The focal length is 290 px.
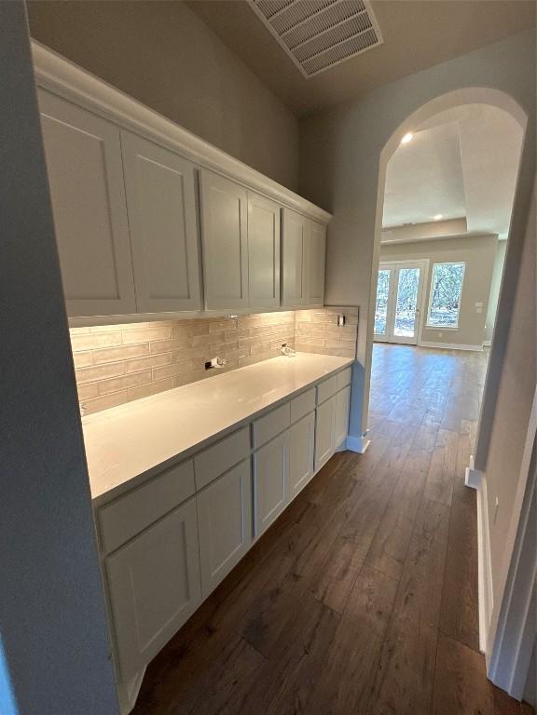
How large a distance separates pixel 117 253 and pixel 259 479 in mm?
1320

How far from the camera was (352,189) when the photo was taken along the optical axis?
2.44m

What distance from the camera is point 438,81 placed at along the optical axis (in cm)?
202

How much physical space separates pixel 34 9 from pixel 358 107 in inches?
84.9

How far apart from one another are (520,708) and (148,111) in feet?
8.95

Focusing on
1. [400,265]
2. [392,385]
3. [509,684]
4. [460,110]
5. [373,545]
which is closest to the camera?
[509,684]

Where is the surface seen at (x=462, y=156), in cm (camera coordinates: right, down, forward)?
(229, -237, 337)

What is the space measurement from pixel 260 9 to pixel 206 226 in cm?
130

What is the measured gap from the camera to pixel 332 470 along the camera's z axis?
2.54 m

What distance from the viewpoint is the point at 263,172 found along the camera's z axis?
7.54 ft

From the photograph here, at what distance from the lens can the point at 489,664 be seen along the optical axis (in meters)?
1.17

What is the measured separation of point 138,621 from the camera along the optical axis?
1.06 meters

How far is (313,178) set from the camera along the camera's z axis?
264cm

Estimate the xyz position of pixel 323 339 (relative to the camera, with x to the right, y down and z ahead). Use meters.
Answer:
(0.54, -0.18, 2.80)

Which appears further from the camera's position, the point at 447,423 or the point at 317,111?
the point at 447,423

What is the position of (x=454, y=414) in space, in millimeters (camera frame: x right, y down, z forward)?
(2370, 731, 3637)

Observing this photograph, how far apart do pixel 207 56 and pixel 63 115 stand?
4.45 ft

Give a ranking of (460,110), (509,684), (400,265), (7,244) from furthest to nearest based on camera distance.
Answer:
(400,265) → (460,110) → (509,684) → (7,244)

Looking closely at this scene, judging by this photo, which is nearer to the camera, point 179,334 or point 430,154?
point 179,334

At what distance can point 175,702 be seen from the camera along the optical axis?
3.62 ft

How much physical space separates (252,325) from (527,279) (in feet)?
6.04

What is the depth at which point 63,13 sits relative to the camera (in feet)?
3.81

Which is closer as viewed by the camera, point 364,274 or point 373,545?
point 373,545
